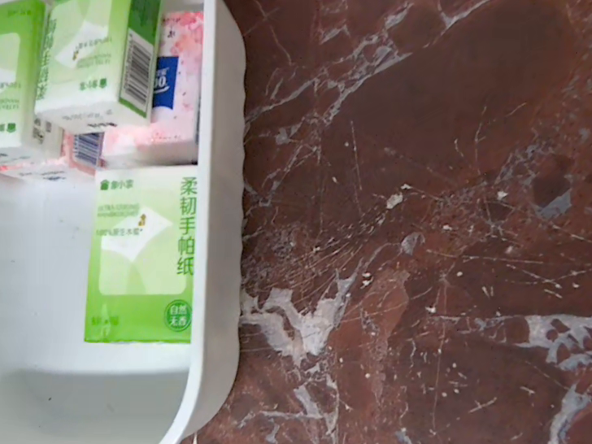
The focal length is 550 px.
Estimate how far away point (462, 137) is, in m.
0.275
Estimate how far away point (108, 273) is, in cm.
23.8
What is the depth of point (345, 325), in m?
0.274
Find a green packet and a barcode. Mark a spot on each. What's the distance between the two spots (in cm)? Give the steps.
Green packet: at (145, 217), depth ≈ 23.9 cm
Barcode: at (139, 54), depth ≈ 26.6 cm
Gap across the image ≈ 7.5 cm
Depth gap = 26.6 - 23.9 = 2.7 cm
Total distance = sqrt(gap across the image^2 + depth gap^2) = sqrt(7.5^2 + 2.7^2) = 8.0 cm
